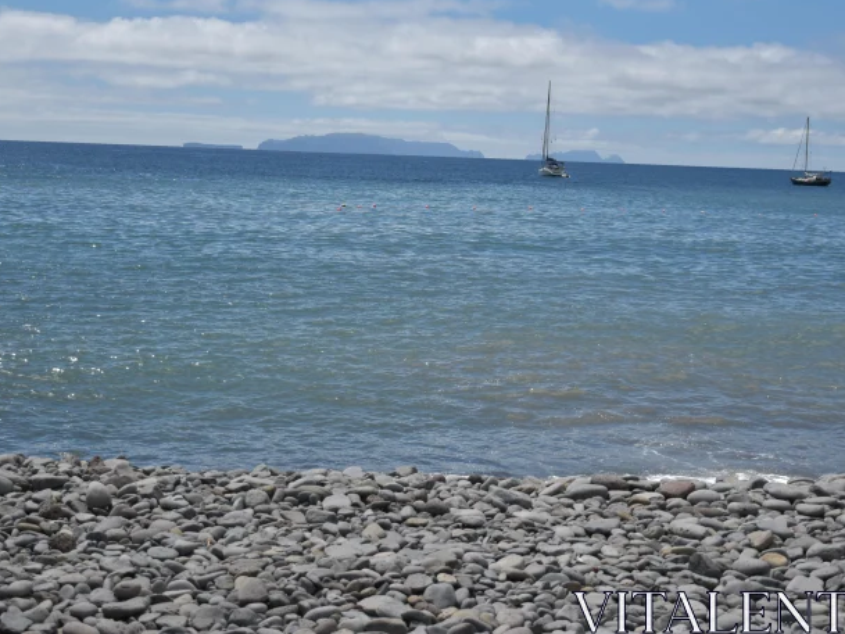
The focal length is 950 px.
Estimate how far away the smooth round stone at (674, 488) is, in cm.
843.0
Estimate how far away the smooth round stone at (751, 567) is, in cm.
657.8
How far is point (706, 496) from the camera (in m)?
8.281
